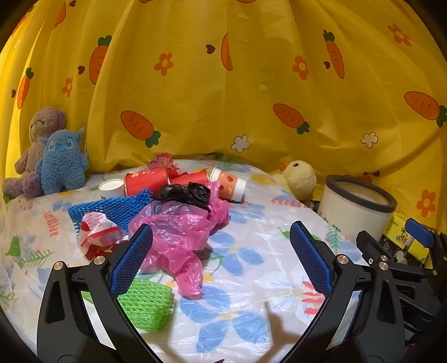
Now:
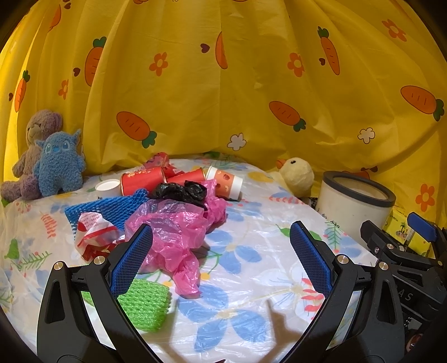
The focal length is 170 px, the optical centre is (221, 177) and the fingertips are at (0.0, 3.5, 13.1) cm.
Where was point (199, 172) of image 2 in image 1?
[203, 173]
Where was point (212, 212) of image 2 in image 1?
[215, 214]
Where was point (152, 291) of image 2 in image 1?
[155, 292]
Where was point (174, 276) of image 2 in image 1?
[177, 277]
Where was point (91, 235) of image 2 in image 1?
[95, 235]
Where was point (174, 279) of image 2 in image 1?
[177, 280]
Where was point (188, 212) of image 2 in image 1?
[193, 214]
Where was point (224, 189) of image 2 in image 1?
[227, 191]
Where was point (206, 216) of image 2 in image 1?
[210, 218]
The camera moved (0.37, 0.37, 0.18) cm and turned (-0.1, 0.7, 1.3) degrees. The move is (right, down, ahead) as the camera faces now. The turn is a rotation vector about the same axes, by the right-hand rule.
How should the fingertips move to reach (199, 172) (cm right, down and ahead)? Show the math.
Match in image 1: (203, 173)
Lens distortion: small
Corrected for the turn = (203, 173) rotated by (0.1, -0.7, -1.3) degrees = (201, 173)
Shift in x = 201 - 199 = 2 px, too small to triangulate
Depth ≈ 37.3 cm
Right of the camera = (x - centre x) * depth / focal length = (199 - 221) * 37.3 / 170 = -4.8 cm
Down from the camera = (y - centre y) * depth / focal length = (172 - 177) * 37.3 / 170 = -1.1 cm
From the fingertips = (right, down, depth) - fingertips = (-4.8, -1.1, 37.3) - (0.0, 3.5, 13.1) = (-4.8, -4.6, 24.2) cm
Would closing now pinch that exact spot? no
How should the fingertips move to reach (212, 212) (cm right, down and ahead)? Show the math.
Match in image 1: (215, 214)
Lens distortion: small
Corrected for the turn = (215, 214) rotated by (0.1, -0.7, -1.3) degrees = (214, 214)
Shift in x = 214 - 212 = 2 px, too small to triangulate
Depth ≈ 28.1 cm
Right of the camera = (x - centre x) * depth / focal length = (212 - 221) * 28.1 / 170 = -1.5 cm
Down from the camera = (y - centre y) * depth / focal length = (212 - 177) * 28.1 / 170 = 5.8 cm
From the fingertips = (right, down, depth) - fingertips = (-1.5, 5.8, 28.1) - (0.0, 3.5, 13.1) = (-1.5, 2.3, 15.0) cm
Would closing now pinch that exact spot? no
